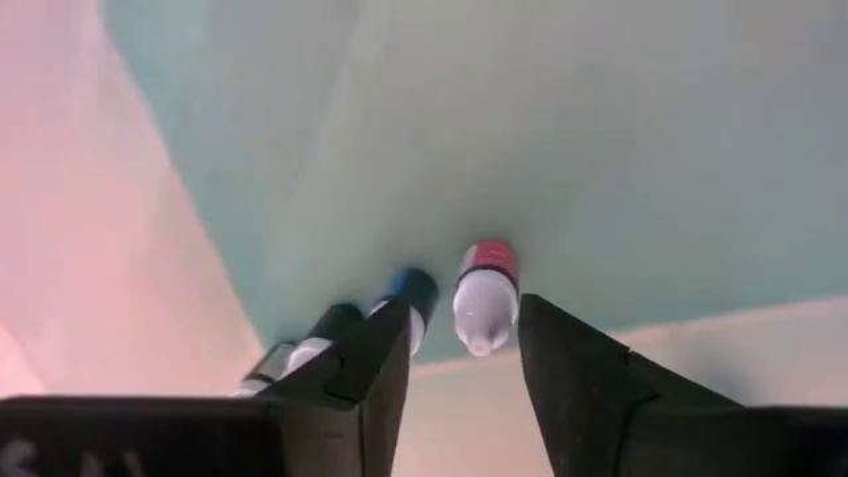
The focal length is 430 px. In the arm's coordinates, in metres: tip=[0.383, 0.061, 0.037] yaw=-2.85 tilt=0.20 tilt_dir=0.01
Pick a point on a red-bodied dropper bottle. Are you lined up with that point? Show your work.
Red-bodied dropper bottle: pixel (486, 294)
Where the gripper would land: (469, 309)
Gap right in the picture ≈ 0.004 m
Gap up in the picture ≈ 0.003 m
Picture right, in the arm's axes = (cos(yaw), sin(yaw)) = (cos(-2.85), sin(-2.85)) = (-0.958, -0.287)
Picture up, in the arm's axes = (-sin(yaw), cos(yaw)) = (0.287, -0.958)
Move = gap right * picture right + gap up * picture up = 0.004 * (-0.958, -0.287) + 0.003 * (0.287, -0.958) = (-0.003, -0.004) m
Goal = tip + move = (0.383, 0.061) + (-0.003, -0.004) = (0.380, 0.057) m
Distance to move = sqrt((-0.003)^2 + (-0.004)^2) = 0.005 m
Lined up (within 0.02 m)? 0.005 < 0.02, so yes
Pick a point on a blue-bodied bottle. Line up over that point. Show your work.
Blue-bodied bottle: pixel (419, 288)
Where the gripper would land: (469, 309)
Gap right in the picture ≈ -0.020 m
Gap up in the picture ≈ -0.007 m (measured parallel to the ground, though from here the point appears above the landing spot)
Picture right, in the arm's axes = (cos(yaw), sin(yaw)) = (cos(-2.85), sin(-2.85)) = (-0.958, -0.287)
Picture up, in the arm's axes = (-sin(yaw), cos(yaw)) = (0.287, -0.958)
Move = gap right * picture right + gap up * picture up = -0.020 * (-0.958, -0.287) + (-0.007) * (0.287, -0.958) = (0.017, 0.012) m
Goal = tip + move = (0.383, 0.061) + (0.017, 0.012) = (0.400, 0.073) m
Distance to move = sqrt(0.017^2 + 0.012^2) = 0.021 m
Lined up to begin with (within 0.02 m)? 0.021 >= 0.02, so no
